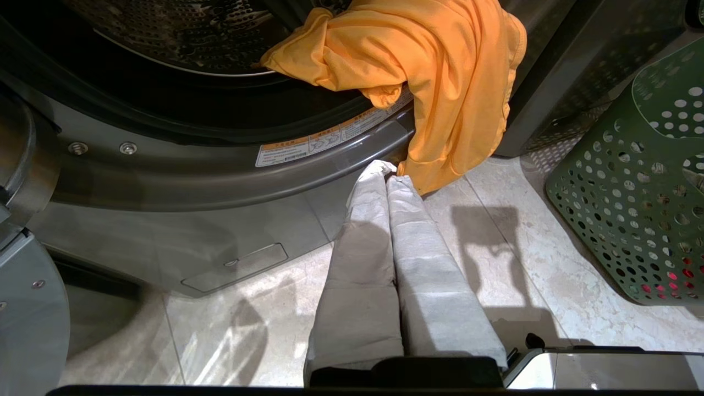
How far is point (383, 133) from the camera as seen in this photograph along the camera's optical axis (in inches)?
19.12

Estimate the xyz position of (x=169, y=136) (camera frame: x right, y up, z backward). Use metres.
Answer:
(-0.174, 0.064, -0.337)

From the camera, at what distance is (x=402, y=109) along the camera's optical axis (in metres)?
0.472

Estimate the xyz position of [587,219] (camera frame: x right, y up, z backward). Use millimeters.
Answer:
(455, -31, -685)

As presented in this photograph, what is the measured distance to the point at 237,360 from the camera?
65.6 centimetres

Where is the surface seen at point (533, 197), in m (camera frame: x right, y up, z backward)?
(0.397, 0.013, -0.782)

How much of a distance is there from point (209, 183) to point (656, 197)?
643mm

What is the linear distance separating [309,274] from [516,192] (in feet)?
1.582

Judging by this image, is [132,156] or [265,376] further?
[265,376]

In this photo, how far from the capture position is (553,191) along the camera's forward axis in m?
0.743

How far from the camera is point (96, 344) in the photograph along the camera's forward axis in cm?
66.2

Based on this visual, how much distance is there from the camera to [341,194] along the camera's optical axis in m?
0.540

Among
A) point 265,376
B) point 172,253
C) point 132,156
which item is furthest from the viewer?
point 265,376

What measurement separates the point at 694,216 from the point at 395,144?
43.5 cm

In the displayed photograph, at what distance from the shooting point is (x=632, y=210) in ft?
1.919

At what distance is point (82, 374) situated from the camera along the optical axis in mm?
639

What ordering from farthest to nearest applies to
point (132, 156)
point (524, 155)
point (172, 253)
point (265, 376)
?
point (524, 155) > point (265, 376) > point (172, 253) > point (132, 156)

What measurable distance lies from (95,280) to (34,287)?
338 millimetres

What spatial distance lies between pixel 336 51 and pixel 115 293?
0.574m

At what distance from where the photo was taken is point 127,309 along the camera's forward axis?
2.220 ft

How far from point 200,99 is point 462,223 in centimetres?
56.7

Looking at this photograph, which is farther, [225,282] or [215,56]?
[225,282]
